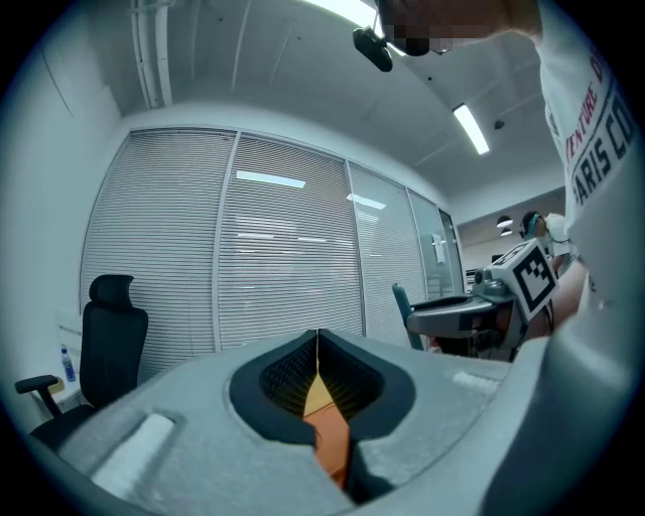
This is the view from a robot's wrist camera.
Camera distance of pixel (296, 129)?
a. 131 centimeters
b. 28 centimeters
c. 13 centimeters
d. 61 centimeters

a

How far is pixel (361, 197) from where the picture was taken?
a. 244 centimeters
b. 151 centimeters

b

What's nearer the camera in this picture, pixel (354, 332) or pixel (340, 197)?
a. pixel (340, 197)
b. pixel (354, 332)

b

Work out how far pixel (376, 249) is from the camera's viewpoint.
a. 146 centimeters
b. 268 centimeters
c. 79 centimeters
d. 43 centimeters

a

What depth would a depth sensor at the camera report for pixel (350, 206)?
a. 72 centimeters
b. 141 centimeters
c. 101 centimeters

b

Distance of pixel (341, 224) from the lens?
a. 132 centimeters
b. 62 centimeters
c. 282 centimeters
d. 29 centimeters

a

